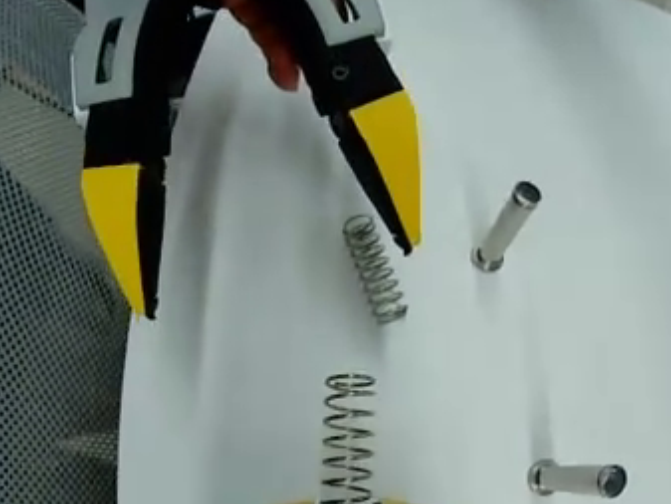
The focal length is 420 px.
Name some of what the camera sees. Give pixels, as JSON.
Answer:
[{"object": "spring", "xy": [349, 429]}]

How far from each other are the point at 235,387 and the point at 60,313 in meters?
0.125

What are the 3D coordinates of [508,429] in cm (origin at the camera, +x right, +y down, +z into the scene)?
(7.7, 7.5, 16.2)

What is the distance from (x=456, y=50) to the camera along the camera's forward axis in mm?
286

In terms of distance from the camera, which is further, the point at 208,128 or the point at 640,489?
the point at 208,128

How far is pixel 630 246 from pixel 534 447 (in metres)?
0.135

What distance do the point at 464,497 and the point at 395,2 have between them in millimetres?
366

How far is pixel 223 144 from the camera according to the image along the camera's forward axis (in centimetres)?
24.5

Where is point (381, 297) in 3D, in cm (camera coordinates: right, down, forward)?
(2.1, 2.1, 19.1)

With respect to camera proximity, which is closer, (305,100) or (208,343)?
(208,343)

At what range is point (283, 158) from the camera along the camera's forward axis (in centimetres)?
23.6

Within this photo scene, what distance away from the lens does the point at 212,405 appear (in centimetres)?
17.2

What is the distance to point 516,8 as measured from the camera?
327 mm

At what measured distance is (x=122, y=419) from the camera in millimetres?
171

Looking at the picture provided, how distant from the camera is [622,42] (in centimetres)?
31.8

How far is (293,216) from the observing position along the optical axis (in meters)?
0.217

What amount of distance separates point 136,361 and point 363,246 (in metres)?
0.125

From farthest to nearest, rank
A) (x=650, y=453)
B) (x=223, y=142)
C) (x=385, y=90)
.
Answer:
(x=223, y=142), (x=650, y=453), (x=385, y=90)
